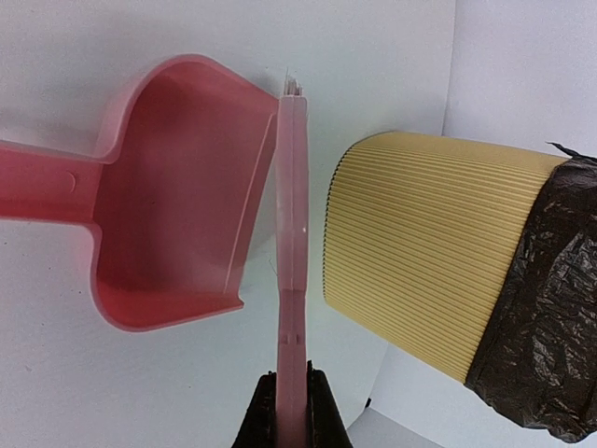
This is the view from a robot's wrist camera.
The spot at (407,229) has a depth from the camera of 24 centimeters.
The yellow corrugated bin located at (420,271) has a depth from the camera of 23 centimeters.
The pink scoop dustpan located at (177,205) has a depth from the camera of 17 centimeters.
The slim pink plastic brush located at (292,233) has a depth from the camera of 10 centimeters.
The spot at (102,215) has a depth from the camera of 14 centimeters.
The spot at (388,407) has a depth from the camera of 72 centimeters.
